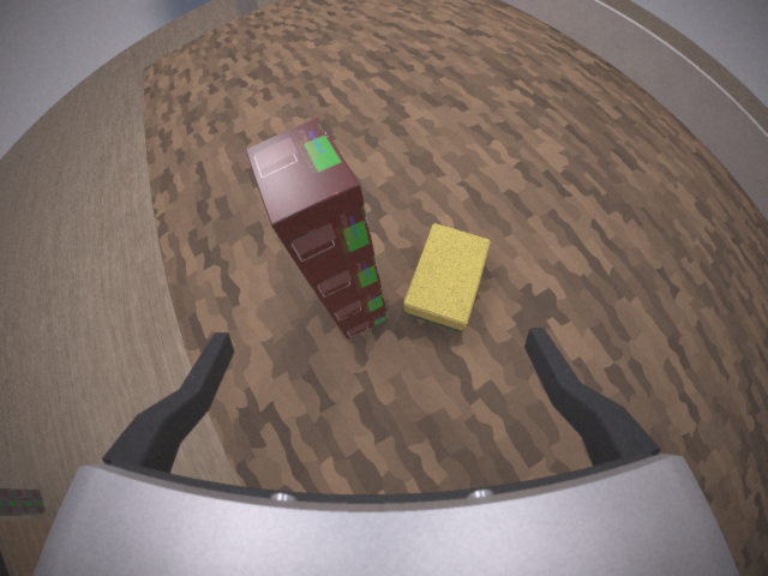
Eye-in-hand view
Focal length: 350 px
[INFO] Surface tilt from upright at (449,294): 90°
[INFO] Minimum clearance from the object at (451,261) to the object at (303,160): 0.02m
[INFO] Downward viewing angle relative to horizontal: 67°
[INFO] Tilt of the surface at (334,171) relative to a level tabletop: 0°
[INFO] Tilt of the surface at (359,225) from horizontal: 90°
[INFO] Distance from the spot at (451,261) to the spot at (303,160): 0.21m
